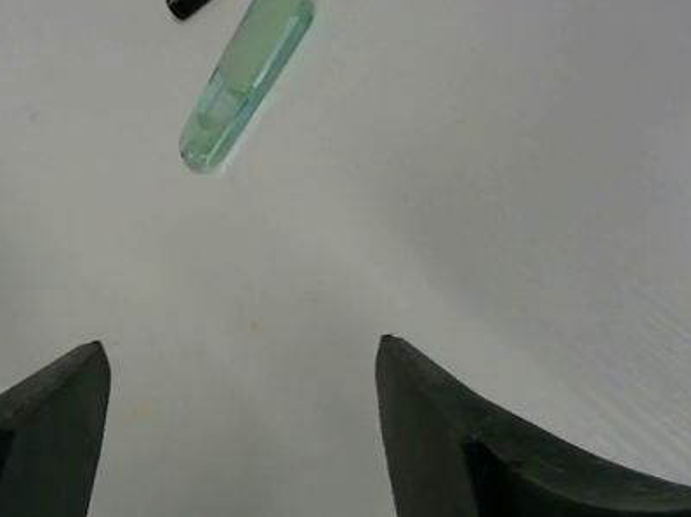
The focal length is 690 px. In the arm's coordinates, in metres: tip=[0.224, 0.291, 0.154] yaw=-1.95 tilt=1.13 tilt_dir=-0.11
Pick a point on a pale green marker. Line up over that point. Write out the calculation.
Pale green marker: pixel (275, 23)
Where the gripper would land: (416, 370)
Error right in the image ≈ -0.046 m
Error up in the image ≈ 0.143 m
Image right, in the arm's axes = (cos(yaw), sin(yaw)) = (cos(-1.95), sin(-1.95)) = (-0.370, -0.929)
Image up, in the arm's axes = (-sin(yaw), cos(yaw)) = (0.929, -0.370)
Move = error right × image right + error up × image up = -0.046 × (-0.370, -0.929) + 0.143 × (0.929, -0.370) = (0.150, -0.010) m
Goal = tip + move = (0.224, 0.291) + (0.150, -0.010) = (0.374, 0.281) m
Length of the move = √(0.150² + (-0.010)²) = 0.150 m
Lined up to begin with (within 0.02 m)? 0.150 ≥ 0.02, so no
